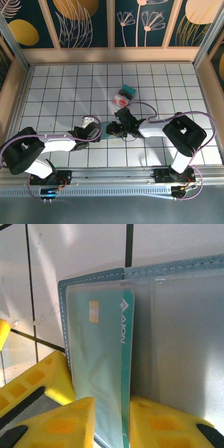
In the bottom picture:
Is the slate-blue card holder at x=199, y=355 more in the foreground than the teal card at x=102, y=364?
Yep
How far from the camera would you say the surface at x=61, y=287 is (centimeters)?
~11.9 cm
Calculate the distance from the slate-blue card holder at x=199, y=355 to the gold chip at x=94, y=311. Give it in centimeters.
~4.8 cm
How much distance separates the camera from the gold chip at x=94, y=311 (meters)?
~0.087 m
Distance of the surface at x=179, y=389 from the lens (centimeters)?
~7.7 cm
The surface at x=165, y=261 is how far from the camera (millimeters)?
~76 mm
